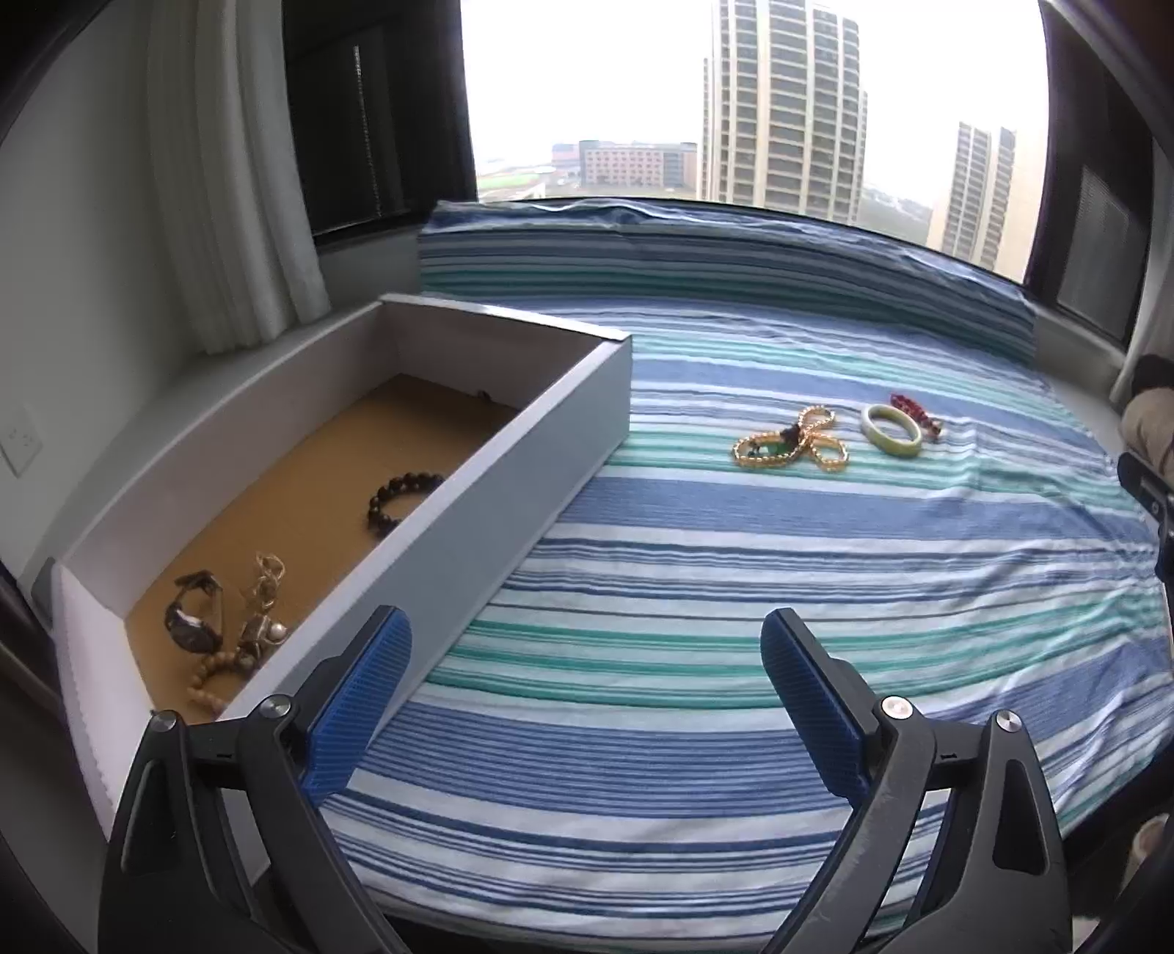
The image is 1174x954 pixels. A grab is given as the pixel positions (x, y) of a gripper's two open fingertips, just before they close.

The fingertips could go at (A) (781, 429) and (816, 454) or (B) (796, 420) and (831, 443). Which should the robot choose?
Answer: A

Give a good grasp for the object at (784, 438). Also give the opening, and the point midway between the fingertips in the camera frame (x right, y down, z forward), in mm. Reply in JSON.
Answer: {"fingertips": [[776, 429], [813, 456]], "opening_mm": 46, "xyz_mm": [193, -39, 382]}

